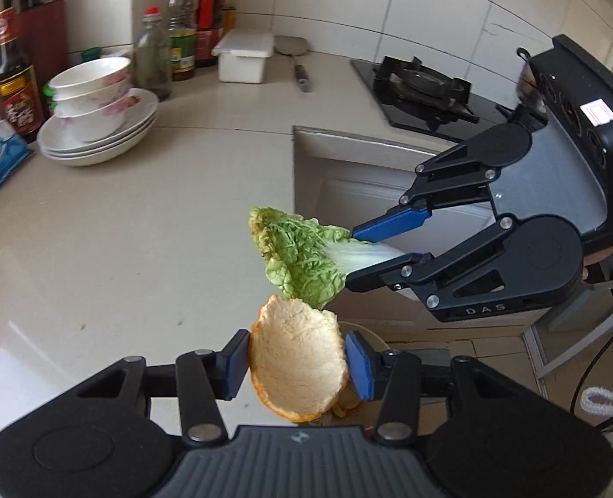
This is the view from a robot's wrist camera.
Prompt: Is the distance from the camera to point x=174, y=327 greater than the distance to point x=340, y=369?
Response: yes

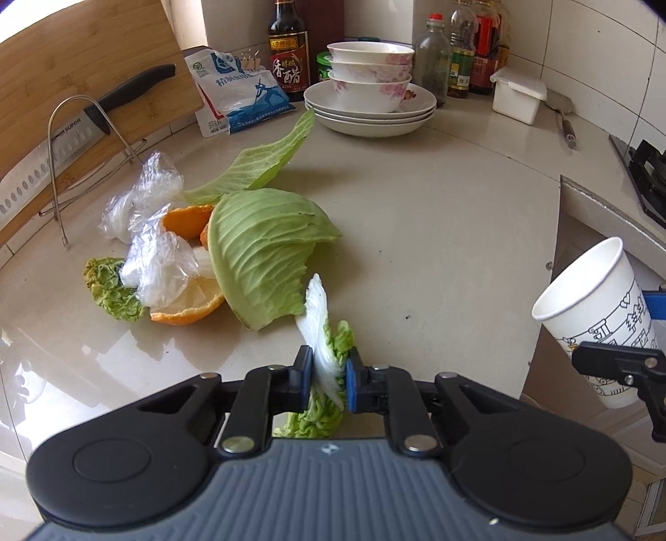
Prompt: Is the distance from the camera to point x=225, y=44 greater than the distance to point x=146, y=459?
Response: yes

